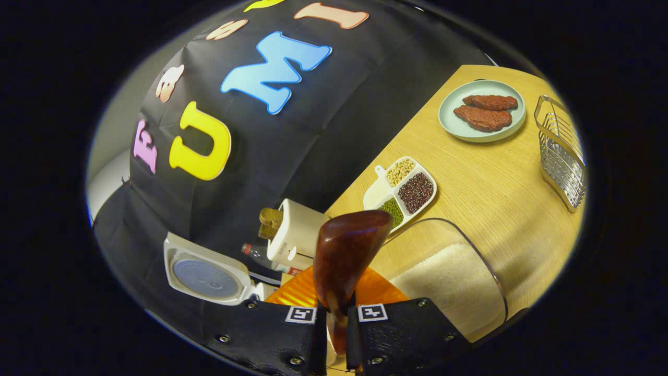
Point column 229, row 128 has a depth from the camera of 483 mm.
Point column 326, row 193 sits 620 mm from the camera.
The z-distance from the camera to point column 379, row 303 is 76 mm.
